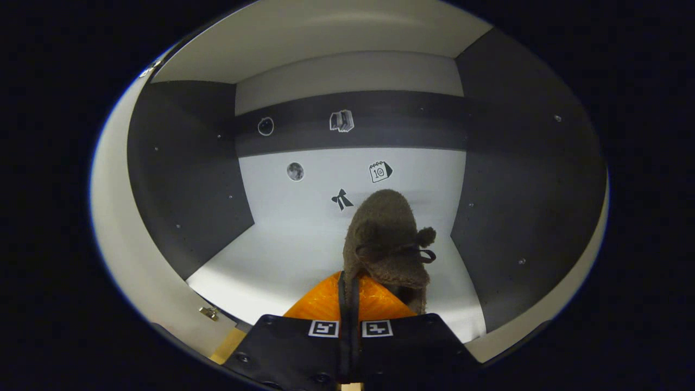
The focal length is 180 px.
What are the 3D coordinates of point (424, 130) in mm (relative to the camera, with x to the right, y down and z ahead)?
(134, -139, 263)

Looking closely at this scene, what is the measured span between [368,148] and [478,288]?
323mm

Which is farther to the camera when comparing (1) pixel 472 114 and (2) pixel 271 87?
(2) pixel 271 87

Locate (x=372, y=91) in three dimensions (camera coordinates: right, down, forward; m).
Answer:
(0.043, -0.217, 0.251)

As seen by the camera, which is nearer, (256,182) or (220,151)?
(220,151)

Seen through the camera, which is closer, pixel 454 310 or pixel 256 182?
pixel 454 310

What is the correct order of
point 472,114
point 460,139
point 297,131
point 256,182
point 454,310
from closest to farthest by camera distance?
point 454,310
point 472,114
point 460,139
point 297,131
point 256,182

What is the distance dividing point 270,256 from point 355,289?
0.26 m

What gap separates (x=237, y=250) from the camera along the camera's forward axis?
1.021ft

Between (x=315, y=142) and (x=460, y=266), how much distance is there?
0.37 m

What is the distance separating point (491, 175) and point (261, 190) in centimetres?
45.4

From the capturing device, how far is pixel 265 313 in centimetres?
17.3

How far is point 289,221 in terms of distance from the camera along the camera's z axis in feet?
1.31

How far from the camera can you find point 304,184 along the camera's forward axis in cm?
35.2

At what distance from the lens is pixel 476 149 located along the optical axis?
21.1 centimetres

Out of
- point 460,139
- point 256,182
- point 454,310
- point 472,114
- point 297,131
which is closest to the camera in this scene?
point 454,310

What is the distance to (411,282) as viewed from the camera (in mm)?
116

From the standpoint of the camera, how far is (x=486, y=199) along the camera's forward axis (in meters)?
0.19

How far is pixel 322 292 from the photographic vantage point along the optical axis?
104mm

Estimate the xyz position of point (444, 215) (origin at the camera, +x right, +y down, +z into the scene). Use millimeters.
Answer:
(198, 38, 320)

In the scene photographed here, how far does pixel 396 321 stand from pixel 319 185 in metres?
0.31

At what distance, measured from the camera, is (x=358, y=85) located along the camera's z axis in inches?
9.83

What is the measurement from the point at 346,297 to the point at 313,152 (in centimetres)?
29.0
